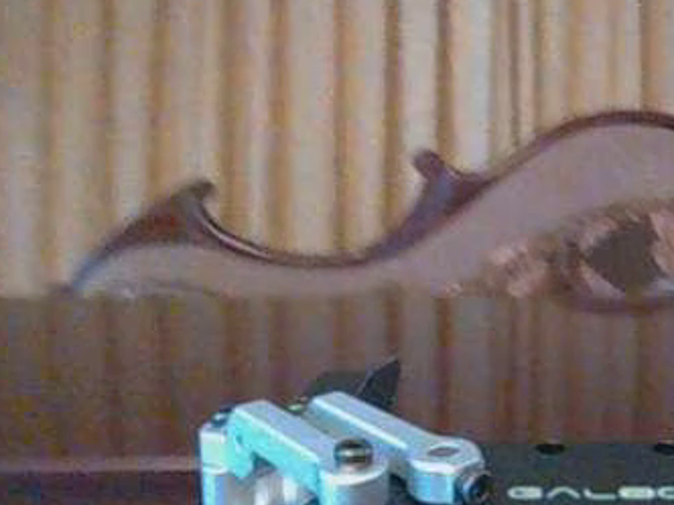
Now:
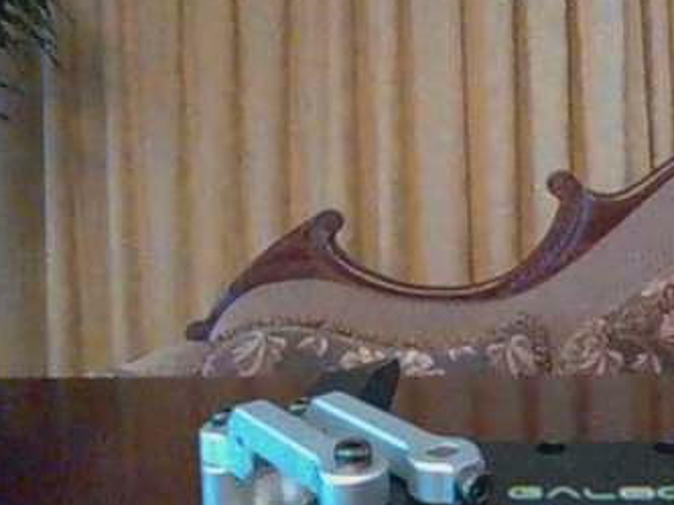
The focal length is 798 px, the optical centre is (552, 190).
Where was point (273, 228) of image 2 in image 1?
[141, 194]
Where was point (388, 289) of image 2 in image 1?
[259, 256]
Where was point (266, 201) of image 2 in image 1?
[135, 168]
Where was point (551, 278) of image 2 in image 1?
[413, 248]
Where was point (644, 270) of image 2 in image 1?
[498, 242]
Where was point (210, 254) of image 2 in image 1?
[74, 223]
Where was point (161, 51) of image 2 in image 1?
[26, 17]
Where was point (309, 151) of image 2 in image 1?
[181, 123]
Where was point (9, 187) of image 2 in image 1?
out of view
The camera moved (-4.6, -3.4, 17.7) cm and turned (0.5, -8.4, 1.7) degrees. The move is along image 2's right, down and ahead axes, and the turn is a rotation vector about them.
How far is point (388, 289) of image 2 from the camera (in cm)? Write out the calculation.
Match in image 1: (259, 256)
Lens distortion: small
With the camera's turn undone = (259, 256) rotated by (-0.5, 8.4, -1.7) degrees = (388, 267)
Disparity in y = 267 - 289 = -22 px
Pixels from centre = 267 - 190 = 77 px
Depth = (focal length * move down - pixels from centre * move ahead) / disparity = (798 * (-3.4) - 77 * 17.7) / (-22) = (-2713.2 - 1362.9) / (-22) = -4076.1 / (-22) = 185.3 cm
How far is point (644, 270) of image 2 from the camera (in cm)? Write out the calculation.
Match in image 1: (498, 242)
Lens distortion: small
With the camera's turn undone = (498, 242) rotated by (-0.5, 8.4, -1.7) degrees = (617, 249)
Disparity in x = 617 - 644 = -27 px
Pixels from centre = 617 - 552 = 65 px
Depth = (focal length * move right - pixels from centre * move ahead) / disparity = (798 * (-4.6) - 65 * 17.7) / (-27) = (-3670.8 - 1150.5) / (-27) = -4821.3 / (-27) = 178.6 cm
